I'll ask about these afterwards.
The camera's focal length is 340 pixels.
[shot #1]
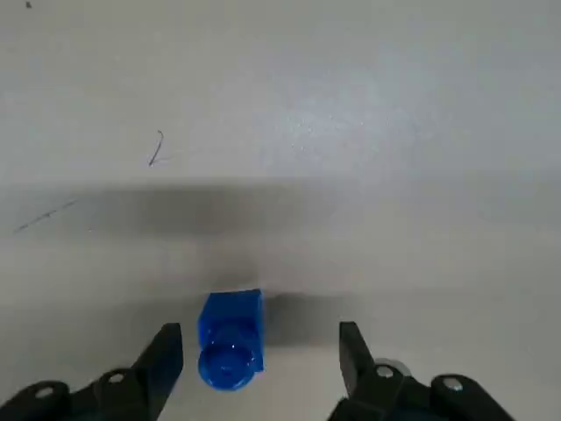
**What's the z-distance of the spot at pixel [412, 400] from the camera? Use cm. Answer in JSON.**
{"estimate_cm": 9.5}

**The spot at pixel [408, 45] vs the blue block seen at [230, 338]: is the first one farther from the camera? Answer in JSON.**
{"estimate": true}

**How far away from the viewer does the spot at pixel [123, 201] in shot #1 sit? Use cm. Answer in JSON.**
{"estimate_cm": 19.2}

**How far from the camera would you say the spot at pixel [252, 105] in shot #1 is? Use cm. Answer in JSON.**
{"estimate_cm": 18.8}

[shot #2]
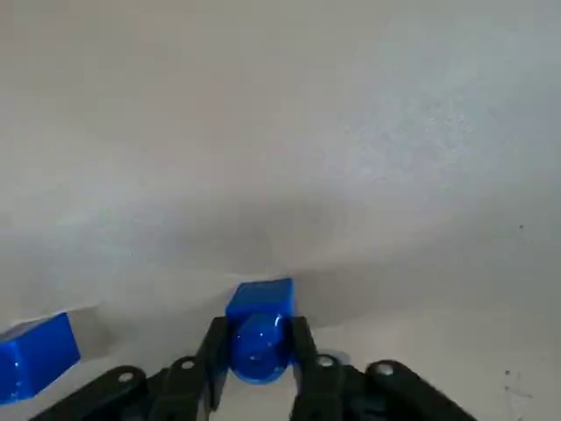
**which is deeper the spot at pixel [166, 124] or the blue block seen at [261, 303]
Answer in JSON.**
{"estimate": "spot at pixel [166, 124]"}

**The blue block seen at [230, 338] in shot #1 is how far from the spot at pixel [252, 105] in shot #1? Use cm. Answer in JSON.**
{"estimate_cm": 12.1}

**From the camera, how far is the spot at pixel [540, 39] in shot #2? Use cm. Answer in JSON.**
{"estimate_cm": 17.3}

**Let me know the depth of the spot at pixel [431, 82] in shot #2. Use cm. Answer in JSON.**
{"estimate_cm": 17.8}

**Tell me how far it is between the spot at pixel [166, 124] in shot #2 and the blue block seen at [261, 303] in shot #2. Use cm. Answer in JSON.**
{"estimate_cm": 11.2}

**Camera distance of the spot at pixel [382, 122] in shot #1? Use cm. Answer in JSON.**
{"estimate_cm": 19.2}

